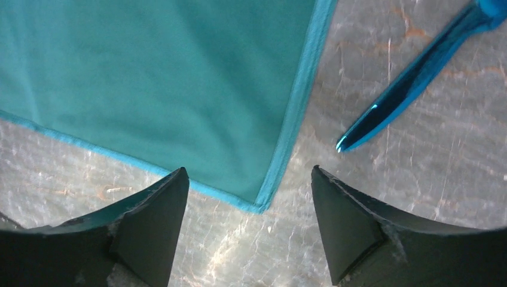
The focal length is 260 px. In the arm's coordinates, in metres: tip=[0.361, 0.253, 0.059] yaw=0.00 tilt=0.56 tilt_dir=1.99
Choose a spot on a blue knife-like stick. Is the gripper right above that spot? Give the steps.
Blue knife-like stick: pixel (483, 15)
Going straight down, the gripper lands at: (267, 141)
Error right in the picture ≈ 0.115 m
Error up in the picture ≈ 0.085 m
Picture right, in the arm's axes = (cos(yaw), sin(yaw)) = (cos(0.00), sin(0.00)) = (1.000, 0.000)
Picture up, in the arm's axes = (-sin(yaw), cos(yaw)) = (0.000, 1.000)
Move = error right × picture right + error up × picture up = 0.115 × (1.000, 0.000) + 0.085 × (0.000, 1.000) = (0.115, 0.085) m
Target = tip + move = (0.361, 0.253) + (0.115, 0.085) = (0.476, 0.338) m
Length of the move = √(0.115² + 0.085²) = 0.143 m
Lined up (within 0.02 m)? 0.143 ≥ 0.02, so no
